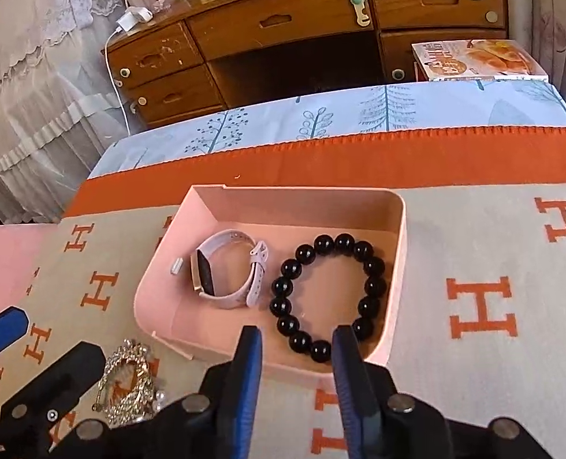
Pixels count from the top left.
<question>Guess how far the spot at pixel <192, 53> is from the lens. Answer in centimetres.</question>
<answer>91.8cm</answer>
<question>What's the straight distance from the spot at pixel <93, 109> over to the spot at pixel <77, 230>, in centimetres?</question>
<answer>87.2cm</answer>
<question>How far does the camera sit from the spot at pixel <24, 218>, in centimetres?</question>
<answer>171.5cm</answer>
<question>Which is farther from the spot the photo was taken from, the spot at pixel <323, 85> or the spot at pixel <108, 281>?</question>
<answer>the spot at pixel <323, 85></answer>
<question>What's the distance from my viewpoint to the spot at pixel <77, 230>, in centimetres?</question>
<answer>41.5cm</answer>
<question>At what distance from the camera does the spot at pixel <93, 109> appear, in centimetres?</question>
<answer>106.6cm</answer>
